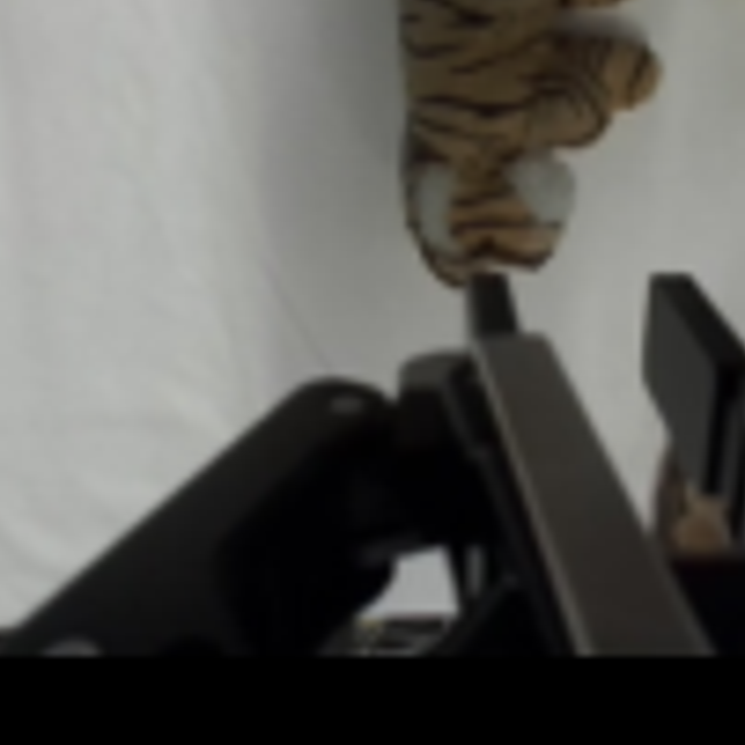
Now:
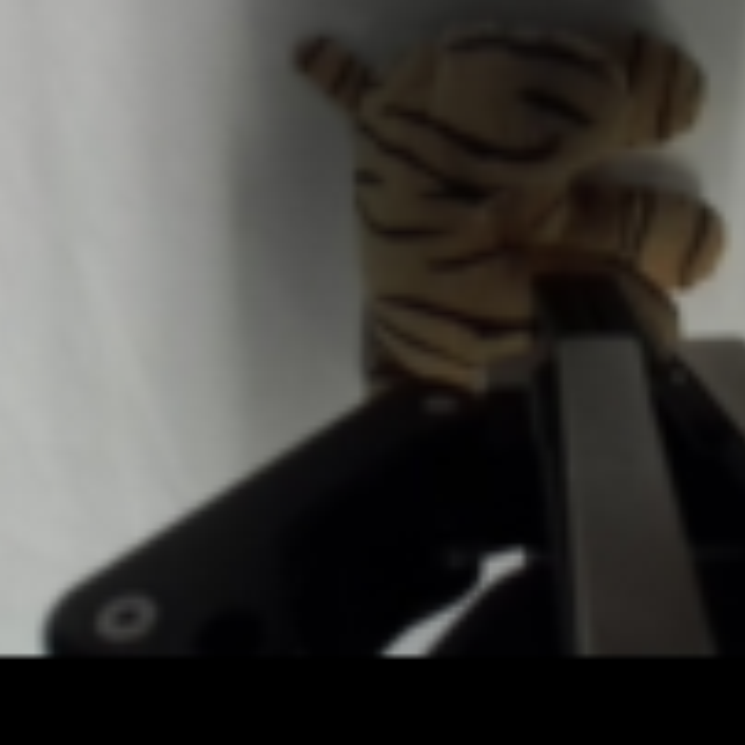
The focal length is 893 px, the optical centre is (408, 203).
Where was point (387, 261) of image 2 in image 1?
[423, 73]
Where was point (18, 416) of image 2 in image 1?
[156, 201]
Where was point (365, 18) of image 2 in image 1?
out of view
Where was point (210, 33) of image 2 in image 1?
out of view
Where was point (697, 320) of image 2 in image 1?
[643, 141]
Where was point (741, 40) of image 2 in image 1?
out of view
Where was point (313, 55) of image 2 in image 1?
out of view
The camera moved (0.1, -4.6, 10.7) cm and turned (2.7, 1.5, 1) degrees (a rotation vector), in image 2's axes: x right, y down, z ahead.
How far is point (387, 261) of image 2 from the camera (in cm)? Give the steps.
In image 1: (423, 73)
Lens distortion: small
Corrected for the turn = (423, 73) rotated by (-2.7, -1.5, -1) degrees = (398, 116)
Shift in y = 116 − 261 = -145 px
Pixels from centre = 116 − 203 = -87 px
Depth = (focal length × move down − pixels from centre × move ahead) ÷ shift = (893 × (-4.6) − (-87) × 10.7) ÷ (-145) = (-4107.8 − (-930.9)) ÷ (-145) = -3176.9 ÷ (-145) = 21.9 cm
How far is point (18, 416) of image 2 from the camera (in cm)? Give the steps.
In image 1: (156, 201)
Lens distortion: small
Corrected for the turn = (156, 201) rotated by (-2.7, -1.5, -1) degrees = (131, 248)
Shift in y = 248 − 416 = -168 px
Pixels from centre = 248 − 203 = 45 px
Depth = (focal length × move down − pixels from centre × move ahead) ÷ shift = (893 × (-4.6) − 45 × 10.7) ÷ (-168) = (-4107.8 − 481.5) ÷ (-168) = -4589.3 ÷ (-168) = 27.3 cm
